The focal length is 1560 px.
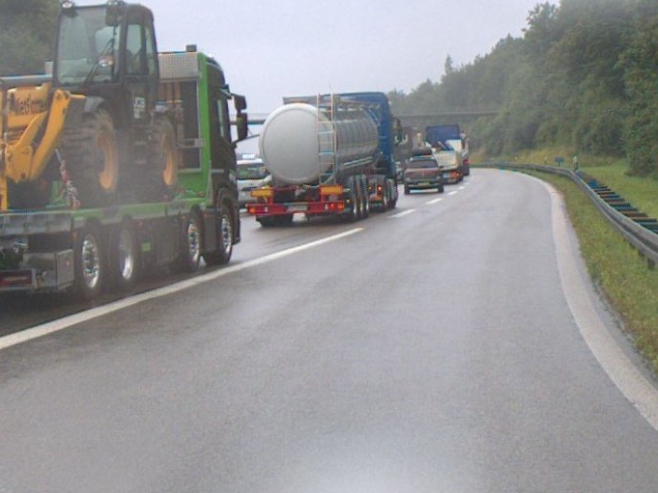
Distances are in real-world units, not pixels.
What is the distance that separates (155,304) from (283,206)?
2236 cm

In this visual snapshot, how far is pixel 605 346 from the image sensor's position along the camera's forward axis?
13.3 metres

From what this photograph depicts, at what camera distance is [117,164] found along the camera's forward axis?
1951 centimetres

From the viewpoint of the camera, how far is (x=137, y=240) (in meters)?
19.8

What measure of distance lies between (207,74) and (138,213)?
4.25 metres

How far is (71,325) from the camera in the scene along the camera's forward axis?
14.9 meters

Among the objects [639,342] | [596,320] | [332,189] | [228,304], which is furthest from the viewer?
[332,189]

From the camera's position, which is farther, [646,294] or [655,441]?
[646,294]

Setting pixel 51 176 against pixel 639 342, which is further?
pixel 51 176

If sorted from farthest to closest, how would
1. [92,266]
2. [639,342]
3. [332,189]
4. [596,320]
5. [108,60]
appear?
[332,189] → [108,60] → [92,266] → [596,320] → [639,342]

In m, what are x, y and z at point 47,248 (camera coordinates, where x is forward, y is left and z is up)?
(17.08, 3.07, -0.01)

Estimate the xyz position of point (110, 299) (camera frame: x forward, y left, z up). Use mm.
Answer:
(17566, 2456, -564)

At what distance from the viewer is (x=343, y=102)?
4077 centimetres

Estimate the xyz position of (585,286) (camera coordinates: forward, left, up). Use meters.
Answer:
(19.39, -3.18, -0.46)

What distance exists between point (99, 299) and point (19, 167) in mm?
1785

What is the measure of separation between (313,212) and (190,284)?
20.2m

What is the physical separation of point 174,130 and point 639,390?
489 inches

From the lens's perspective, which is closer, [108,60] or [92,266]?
[92,266]

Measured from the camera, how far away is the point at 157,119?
21352mm

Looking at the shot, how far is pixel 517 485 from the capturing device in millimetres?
7435

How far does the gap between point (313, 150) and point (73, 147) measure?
21.0 metres

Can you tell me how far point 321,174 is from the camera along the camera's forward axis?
1547 inches

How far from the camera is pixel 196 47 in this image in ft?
77.1
